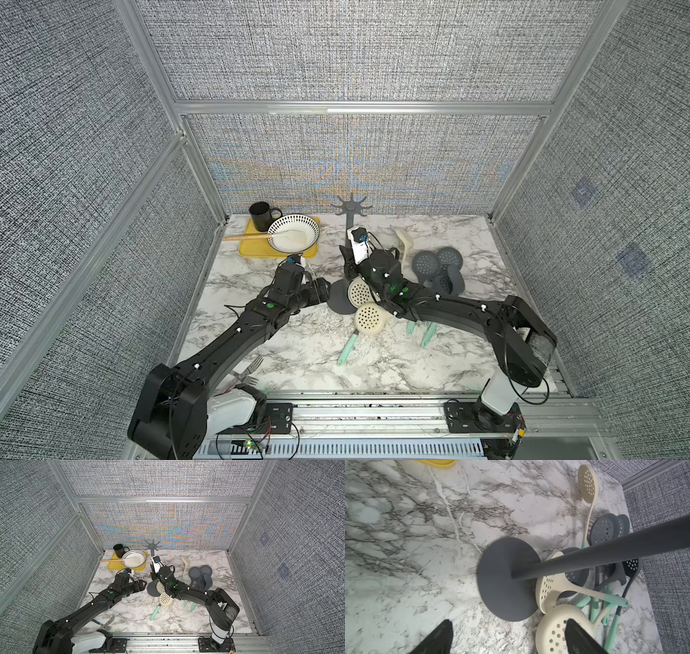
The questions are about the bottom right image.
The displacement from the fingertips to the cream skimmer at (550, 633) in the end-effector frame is 2.7 inches to the right, 4.8 inches down and 2.9 inches forward.
